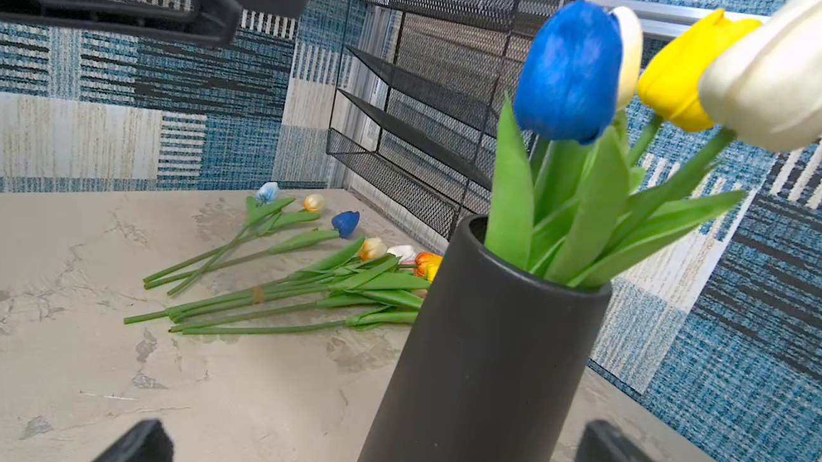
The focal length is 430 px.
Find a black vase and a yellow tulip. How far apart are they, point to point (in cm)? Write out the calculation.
Black vase: pixel (475, 408), depth ≈ 18.3 cm
Yellow tulip: pixel (668, 89), depth ≈ 17.4 cm
Gap in the image plane ≈ 14.7 cm
Depth gap = 18.3 - 17.4 = 0.9 cm
Total distance = √(gap in the image plane² + depth gap²) = √(14.7² + 0.9²) = 14.7 cm
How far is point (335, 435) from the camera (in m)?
0.342
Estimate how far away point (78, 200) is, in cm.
56.7
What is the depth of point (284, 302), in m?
0.479
